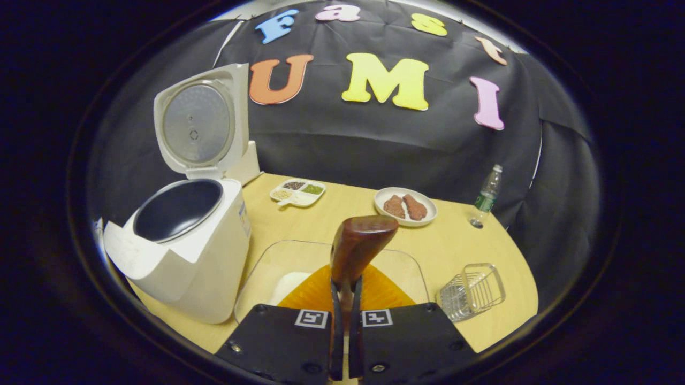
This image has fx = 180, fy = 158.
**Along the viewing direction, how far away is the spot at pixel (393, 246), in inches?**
14.3 in

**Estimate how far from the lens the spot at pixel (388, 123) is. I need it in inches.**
24.1 in

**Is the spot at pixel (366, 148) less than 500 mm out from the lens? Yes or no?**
No

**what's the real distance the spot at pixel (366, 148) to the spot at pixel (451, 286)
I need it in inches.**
24.0 in

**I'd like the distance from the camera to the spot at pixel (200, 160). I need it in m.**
0.259 m

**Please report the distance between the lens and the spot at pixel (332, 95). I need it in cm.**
59.6 cm

